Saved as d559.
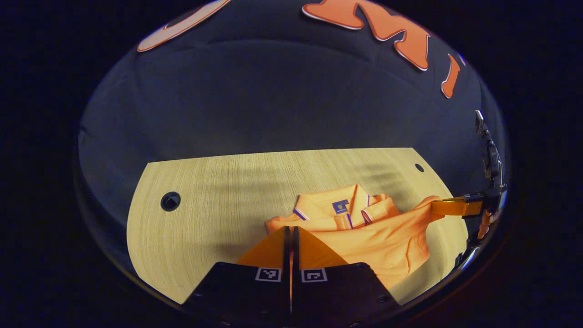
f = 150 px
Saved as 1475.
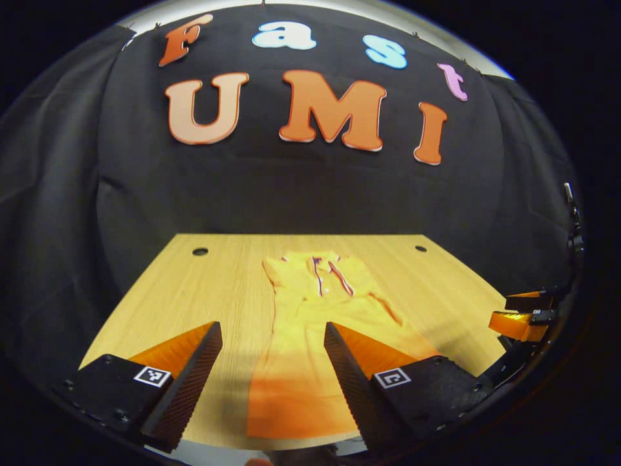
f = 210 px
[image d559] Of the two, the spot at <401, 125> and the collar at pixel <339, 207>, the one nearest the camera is the collar at pixel <339, 207>.
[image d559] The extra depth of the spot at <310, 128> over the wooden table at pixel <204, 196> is 7.7 cm.
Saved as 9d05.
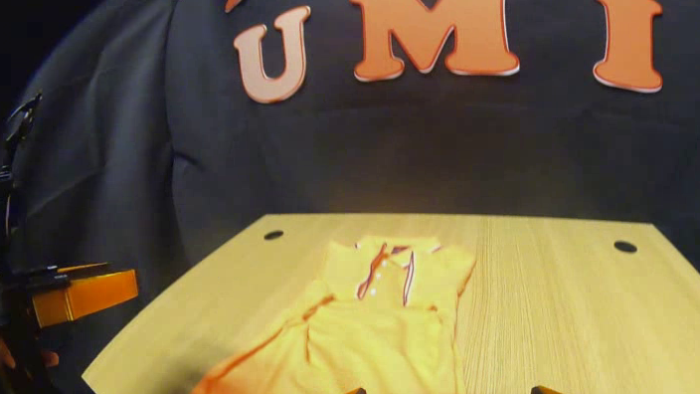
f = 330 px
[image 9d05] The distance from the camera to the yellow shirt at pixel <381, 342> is 33.8 cm.
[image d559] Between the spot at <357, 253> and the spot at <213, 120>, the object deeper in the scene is the spot at <213, 120>.
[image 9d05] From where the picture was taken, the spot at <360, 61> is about 66.9 cm away.
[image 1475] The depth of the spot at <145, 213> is 58.7 cm.
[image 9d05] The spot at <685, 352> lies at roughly 17.0 cm from the camera.
